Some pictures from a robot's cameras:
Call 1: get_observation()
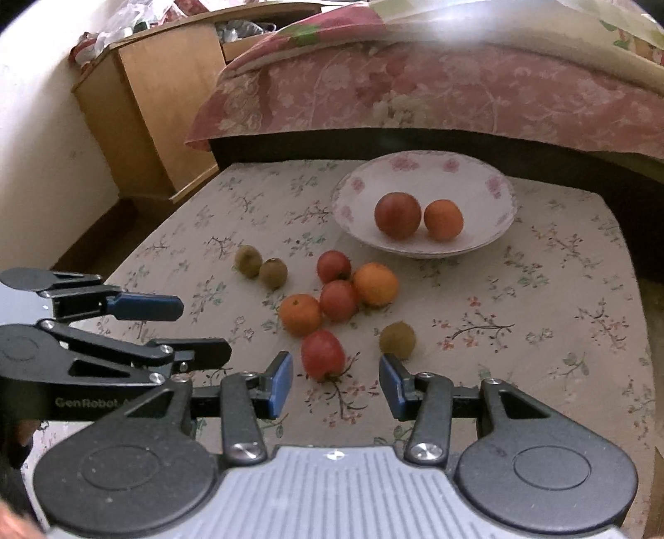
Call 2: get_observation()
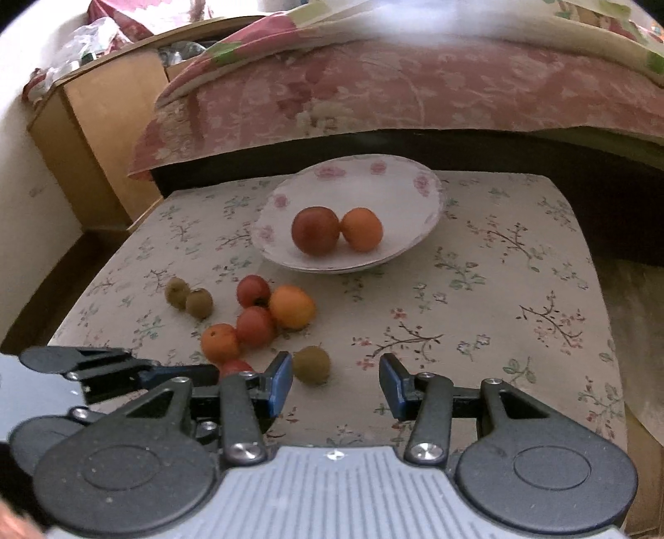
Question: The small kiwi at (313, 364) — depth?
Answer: 18.6 centimetres.

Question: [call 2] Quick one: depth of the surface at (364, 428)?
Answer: 17.0 centimetres.

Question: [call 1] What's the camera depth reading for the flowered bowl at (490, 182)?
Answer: 28.1 centimetres.

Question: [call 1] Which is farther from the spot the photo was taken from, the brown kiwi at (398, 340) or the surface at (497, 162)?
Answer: The surface at (497, 162).

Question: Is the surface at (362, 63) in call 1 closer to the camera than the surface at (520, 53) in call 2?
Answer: Nope.

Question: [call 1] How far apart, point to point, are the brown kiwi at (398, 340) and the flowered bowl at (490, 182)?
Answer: 20.7 centimetres.

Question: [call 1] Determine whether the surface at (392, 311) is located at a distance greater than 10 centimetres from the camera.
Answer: Yep.

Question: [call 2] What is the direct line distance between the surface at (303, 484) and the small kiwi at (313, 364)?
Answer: 14.2 centimetres.

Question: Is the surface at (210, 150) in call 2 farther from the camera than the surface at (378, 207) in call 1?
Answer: Yep.

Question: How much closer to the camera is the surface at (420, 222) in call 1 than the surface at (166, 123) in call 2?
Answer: 13.8 centimetres.

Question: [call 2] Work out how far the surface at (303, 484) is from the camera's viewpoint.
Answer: 4.5 centimetres.

